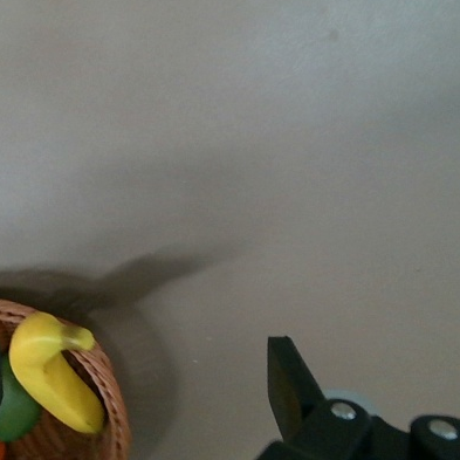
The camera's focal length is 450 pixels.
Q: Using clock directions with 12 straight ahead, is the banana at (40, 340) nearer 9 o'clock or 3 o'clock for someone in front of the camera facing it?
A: 3 o'clock.
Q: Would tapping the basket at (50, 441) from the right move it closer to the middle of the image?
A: No.
